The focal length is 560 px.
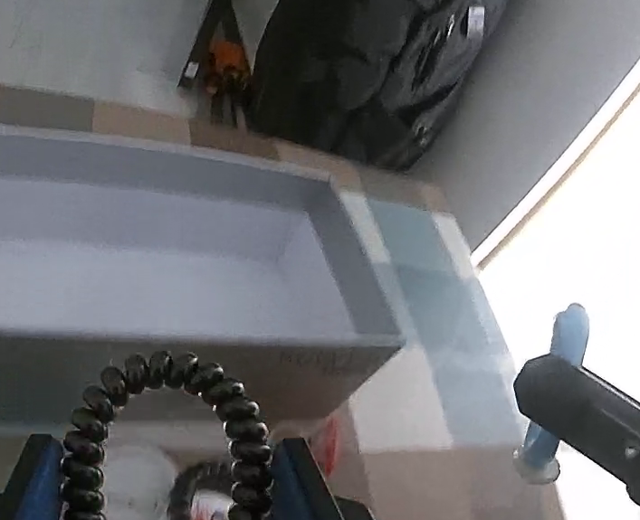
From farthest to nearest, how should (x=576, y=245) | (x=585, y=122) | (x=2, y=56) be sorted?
(x=2, y=56), (x=576, y=245), (x=585, y=122)

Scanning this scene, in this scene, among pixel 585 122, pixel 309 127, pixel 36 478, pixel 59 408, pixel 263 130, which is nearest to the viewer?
pixel 36 478

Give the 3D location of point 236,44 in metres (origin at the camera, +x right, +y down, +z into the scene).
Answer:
(-0.170, -0.506, 1.233)

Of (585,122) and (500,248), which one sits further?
(500,248)

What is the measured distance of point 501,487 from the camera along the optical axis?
0.282 metres

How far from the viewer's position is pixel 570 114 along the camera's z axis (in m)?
0.463

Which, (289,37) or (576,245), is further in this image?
(289,37)

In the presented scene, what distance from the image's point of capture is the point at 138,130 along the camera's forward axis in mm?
326

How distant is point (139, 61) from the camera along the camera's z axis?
3.868 ft

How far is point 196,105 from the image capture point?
45.31 inches

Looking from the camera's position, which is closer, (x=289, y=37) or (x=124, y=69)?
(x=289, y=37)

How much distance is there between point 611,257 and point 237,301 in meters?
0.386

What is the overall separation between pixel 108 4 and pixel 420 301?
53.17 inches

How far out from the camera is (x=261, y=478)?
0.355ft

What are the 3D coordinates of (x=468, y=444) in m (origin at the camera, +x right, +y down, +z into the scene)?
(0.086, 0.097, 0.290)

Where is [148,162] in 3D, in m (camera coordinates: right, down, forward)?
(-0.071, -0.042, 0.226)

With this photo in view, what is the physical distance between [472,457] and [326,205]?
0.155m

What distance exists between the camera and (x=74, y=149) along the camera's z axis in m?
0.206

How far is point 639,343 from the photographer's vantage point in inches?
17.78

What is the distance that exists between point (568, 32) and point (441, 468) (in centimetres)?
41.3

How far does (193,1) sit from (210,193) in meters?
1.538

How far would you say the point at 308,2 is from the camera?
1.906ft

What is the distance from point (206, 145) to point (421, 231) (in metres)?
0.163
